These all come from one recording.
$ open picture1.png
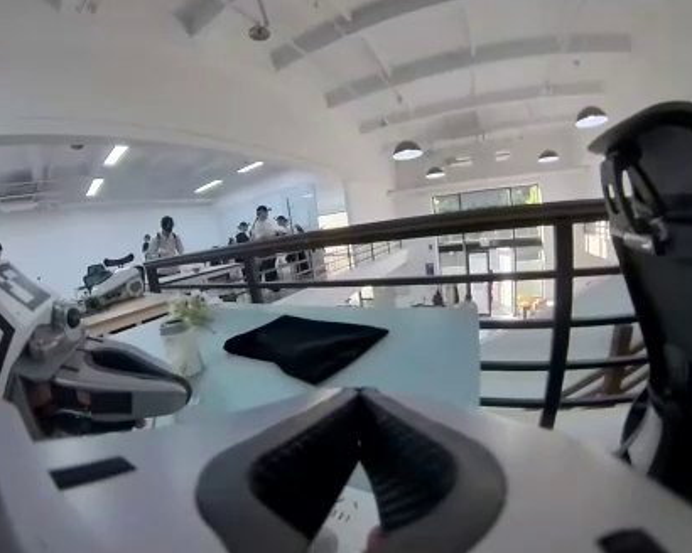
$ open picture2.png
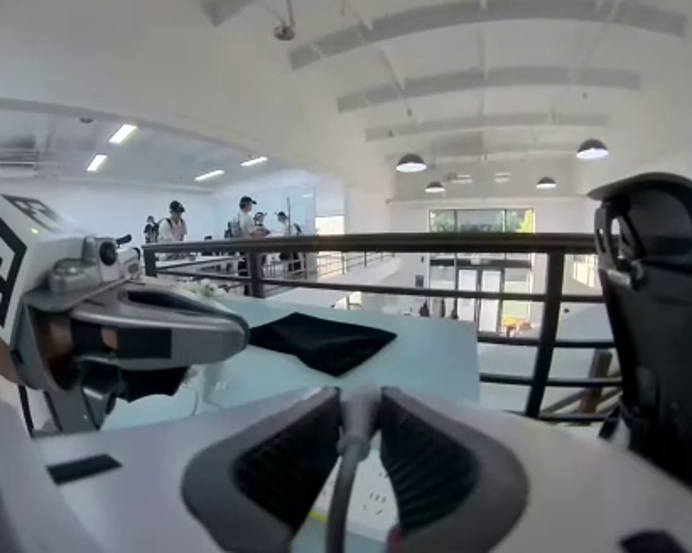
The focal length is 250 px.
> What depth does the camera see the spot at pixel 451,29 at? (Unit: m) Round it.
Around 2.3 m
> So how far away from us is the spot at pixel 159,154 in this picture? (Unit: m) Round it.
Around 4.9 m
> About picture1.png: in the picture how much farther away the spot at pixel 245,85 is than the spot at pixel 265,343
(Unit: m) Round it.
Around 2.5 m
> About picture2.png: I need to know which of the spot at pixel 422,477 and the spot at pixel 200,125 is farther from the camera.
The spot at pixel 200,125
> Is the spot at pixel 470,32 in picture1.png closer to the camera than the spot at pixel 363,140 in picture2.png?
Yep
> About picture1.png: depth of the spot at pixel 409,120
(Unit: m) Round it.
Around 4.6 m
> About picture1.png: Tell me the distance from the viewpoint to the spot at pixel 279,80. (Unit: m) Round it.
Around 3.4 m
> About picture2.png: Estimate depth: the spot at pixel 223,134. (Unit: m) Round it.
Around 3.0 m
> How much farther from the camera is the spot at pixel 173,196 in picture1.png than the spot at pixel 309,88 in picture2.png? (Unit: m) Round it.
1.6 m
